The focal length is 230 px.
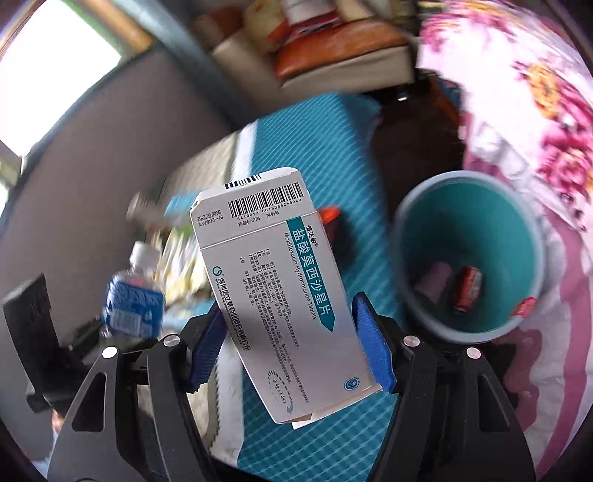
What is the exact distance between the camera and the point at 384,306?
0.219m

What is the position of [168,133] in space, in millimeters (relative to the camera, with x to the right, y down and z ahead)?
(-493, -419, 734)

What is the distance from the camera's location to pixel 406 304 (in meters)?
0.233

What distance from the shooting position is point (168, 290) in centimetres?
32.5

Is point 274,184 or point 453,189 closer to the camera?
point 274,184

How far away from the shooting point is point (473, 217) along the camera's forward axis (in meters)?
0.291

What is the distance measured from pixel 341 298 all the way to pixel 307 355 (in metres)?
0.034

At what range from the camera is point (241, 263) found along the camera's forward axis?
0.105 m

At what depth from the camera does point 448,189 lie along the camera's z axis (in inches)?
11.20

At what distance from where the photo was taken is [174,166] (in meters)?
0.759

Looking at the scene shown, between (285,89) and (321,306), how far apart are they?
1122mm

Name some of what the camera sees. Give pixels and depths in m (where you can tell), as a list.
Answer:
- teal bin [471, 326]
- red can [469, 289]: 0.331 m
- red sticker [524, 308]
- white medicine box [278, 297]: 0.104 m

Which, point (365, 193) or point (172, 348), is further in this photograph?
point (365, 193)

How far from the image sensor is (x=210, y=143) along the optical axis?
38.53 inches

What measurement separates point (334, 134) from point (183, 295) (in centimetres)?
35.3

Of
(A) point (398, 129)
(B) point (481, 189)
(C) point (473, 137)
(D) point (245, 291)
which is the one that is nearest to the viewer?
(D) point (245, 291)

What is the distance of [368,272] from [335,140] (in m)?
0.228

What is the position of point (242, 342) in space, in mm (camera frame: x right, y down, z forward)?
(-25, 50, 101)
